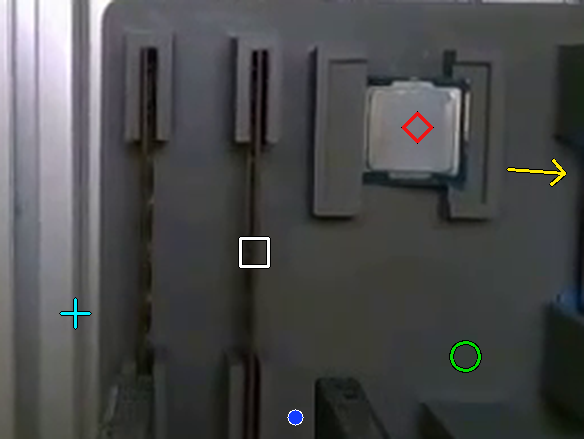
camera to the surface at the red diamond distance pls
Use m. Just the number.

0.313

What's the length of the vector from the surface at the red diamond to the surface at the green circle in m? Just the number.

0.086

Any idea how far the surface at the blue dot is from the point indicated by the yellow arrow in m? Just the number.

0.130

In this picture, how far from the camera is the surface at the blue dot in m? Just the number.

0.330

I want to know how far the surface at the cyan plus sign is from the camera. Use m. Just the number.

0.320

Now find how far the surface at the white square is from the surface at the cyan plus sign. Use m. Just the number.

0.069

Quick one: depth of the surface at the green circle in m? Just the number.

0.337

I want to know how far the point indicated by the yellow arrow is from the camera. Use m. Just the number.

0.332

